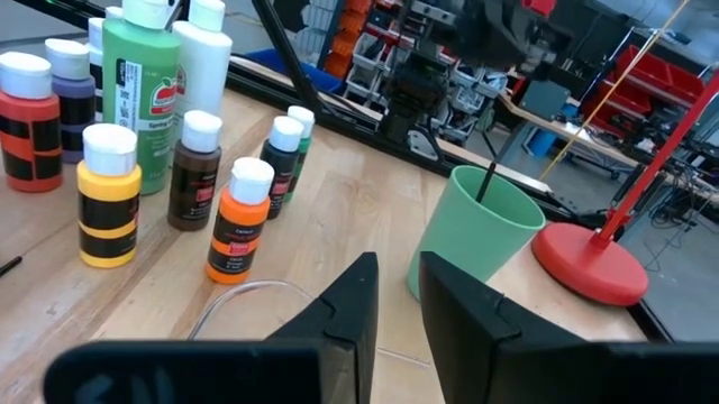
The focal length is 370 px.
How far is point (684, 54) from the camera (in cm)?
381.8
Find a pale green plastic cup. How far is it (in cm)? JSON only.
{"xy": [478, 233], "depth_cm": 28.4}
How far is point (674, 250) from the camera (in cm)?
324.0
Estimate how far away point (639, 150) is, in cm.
218.9
